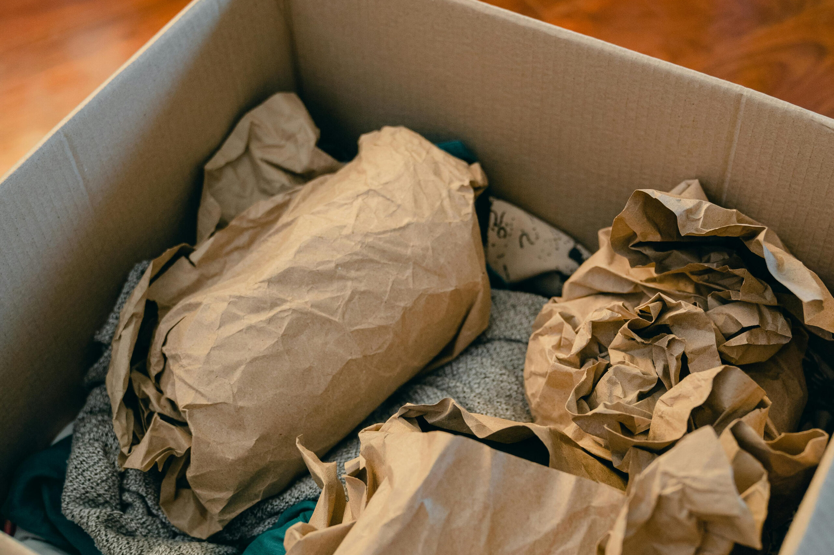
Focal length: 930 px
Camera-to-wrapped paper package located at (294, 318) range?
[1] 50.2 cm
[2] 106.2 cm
[1]
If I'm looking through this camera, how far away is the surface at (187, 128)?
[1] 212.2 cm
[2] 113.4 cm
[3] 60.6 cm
[3]
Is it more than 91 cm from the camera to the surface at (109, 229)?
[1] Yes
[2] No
[2]
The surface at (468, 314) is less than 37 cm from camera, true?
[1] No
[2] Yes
[1]
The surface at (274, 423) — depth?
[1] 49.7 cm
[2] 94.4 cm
[1]
